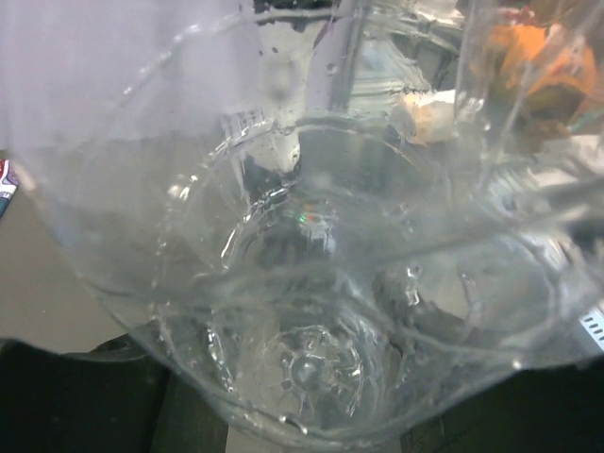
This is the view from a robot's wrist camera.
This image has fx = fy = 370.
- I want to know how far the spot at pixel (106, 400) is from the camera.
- The depth of the spot at pixel (106, 400) is 3.1 centimeters.
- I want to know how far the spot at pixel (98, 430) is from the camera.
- The depth of the spot at pixel (98, 430) is 2.9 centimeters.
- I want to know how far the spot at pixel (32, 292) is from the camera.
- The depth of the spot at pixel (32, 292) is 51.0 centimeters.
